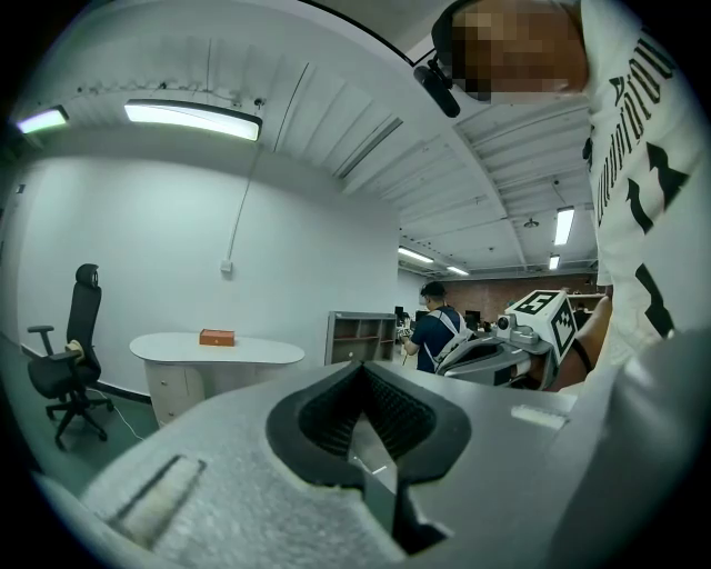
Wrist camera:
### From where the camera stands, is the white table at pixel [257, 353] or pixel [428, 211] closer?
Should be the white table at pixel [257, 353].

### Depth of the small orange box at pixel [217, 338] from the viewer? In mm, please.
1034 millimetres or so.

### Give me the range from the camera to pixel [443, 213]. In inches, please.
About 103.6 inches.

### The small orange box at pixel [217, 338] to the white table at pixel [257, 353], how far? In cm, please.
Just about 35.3 centimetres.

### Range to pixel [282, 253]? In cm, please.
About 163.0 centimetres.

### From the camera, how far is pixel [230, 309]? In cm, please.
Somewhere near 134.2 centimetres.

